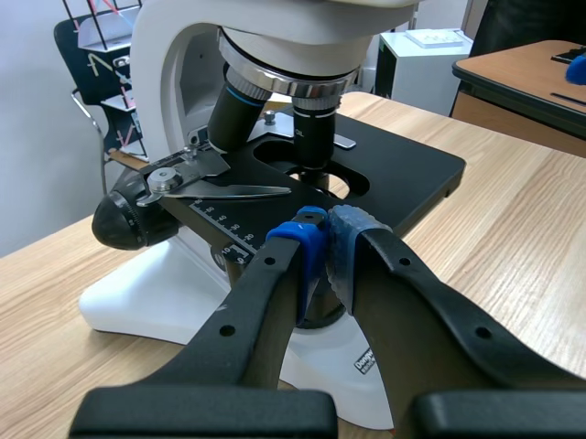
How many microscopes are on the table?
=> One
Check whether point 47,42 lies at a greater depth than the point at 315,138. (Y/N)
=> Y
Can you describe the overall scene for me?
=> A white microscope with a black stage stands on a light wood-grain table. A dark two-fingered gripper with blue tips reaches in from the bottom of the view towards the front edge of the stage. Behind it are a pale wall, a white box-shaped object and another brown-topped surface.
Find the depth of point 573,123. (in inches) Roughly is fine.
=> ~27 inches
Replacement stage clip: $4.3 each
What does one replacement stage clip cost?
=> $4.3
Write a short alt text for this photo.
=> Robot gripper at a microscope stage
